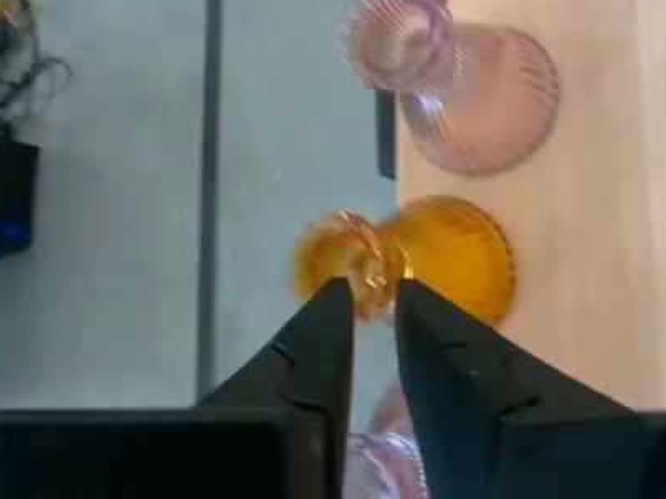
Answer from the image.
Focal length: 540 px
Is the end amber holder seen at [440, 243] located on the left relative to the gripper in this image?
no
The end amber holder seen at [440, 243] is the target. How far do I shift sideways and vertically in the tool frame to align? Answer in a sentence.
To center the end amber holder seen at [440, 243] on the tool axis, the gripper moves 3.4 centimetres to the right and 2.9 centimetres down.
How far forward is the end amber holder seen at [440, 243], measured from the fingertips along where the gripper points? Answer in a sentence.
The approach-axis offset between the TCP and the end amber holder seen at [440, 243] is 9.5 centimetres.
